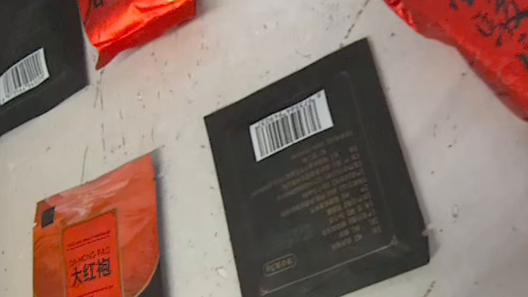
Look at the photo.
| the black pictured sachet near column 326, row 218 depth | 20.8 centimeters |
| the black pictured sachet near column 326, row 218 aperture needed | 7.8 centimeters |
